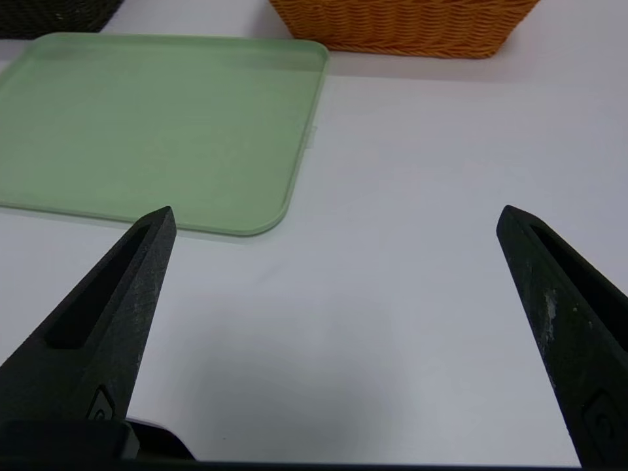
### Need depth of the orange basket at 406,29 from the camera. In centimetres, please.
43.3 cm

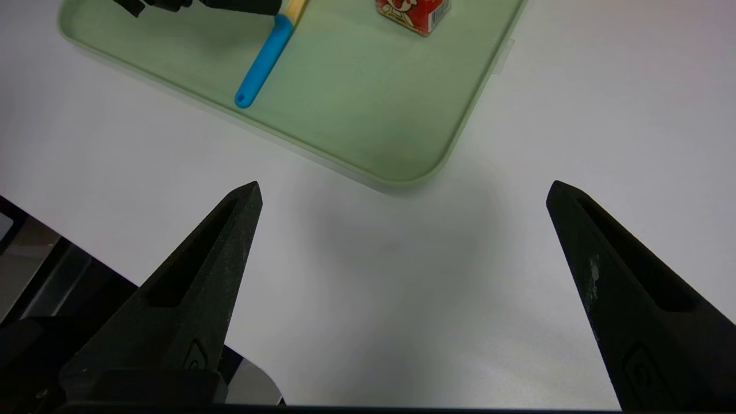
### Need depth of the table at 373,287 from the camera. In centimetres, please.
24.2 cm

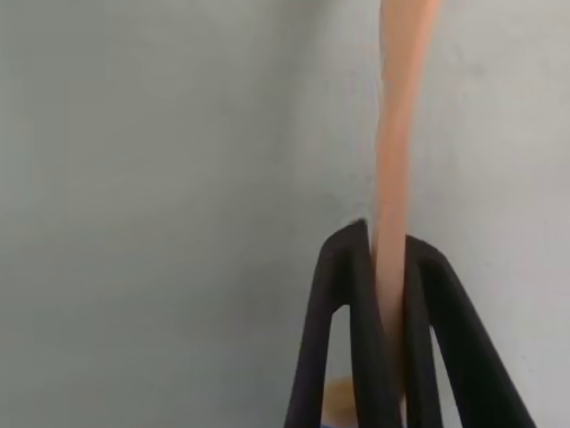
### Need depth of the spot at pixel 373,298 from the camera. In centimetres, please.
11.4 cm

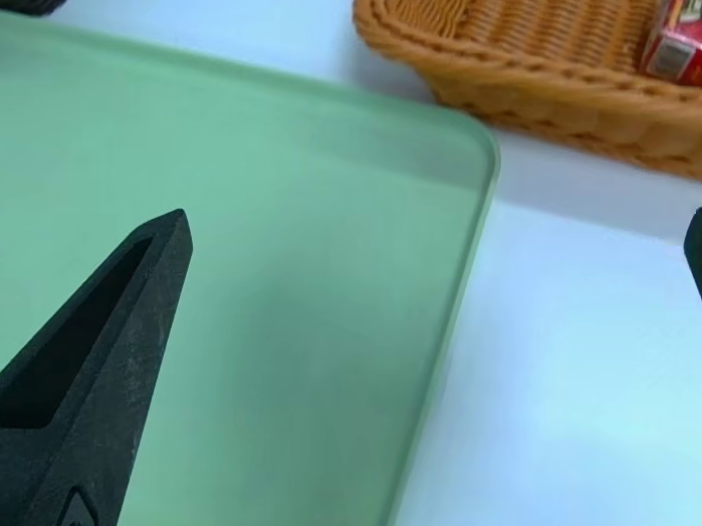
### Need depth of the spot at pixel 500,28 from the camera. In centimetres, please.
39.1 cm

